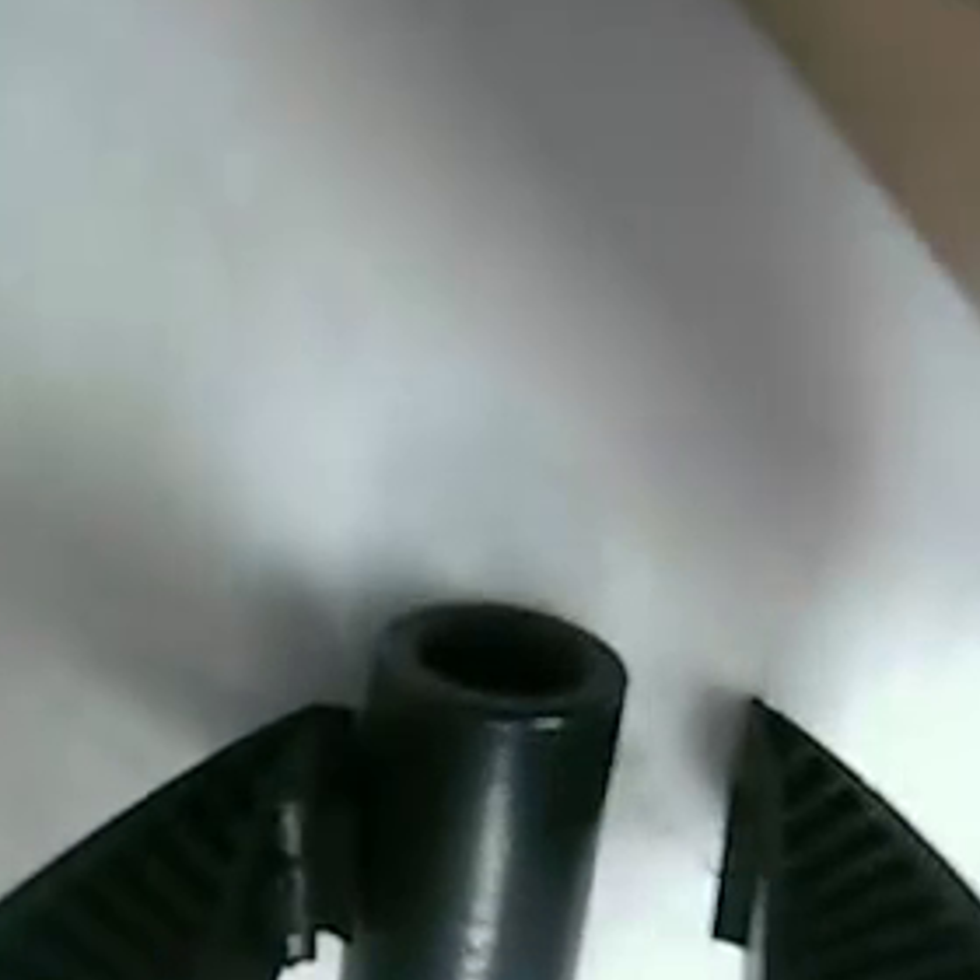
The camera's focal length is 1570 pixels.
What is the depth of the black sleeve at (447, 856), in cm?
12.5
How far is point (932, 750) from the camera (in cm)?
13.2
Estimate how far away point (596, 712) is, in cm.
11.7
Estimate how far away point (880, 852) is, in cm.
10.8
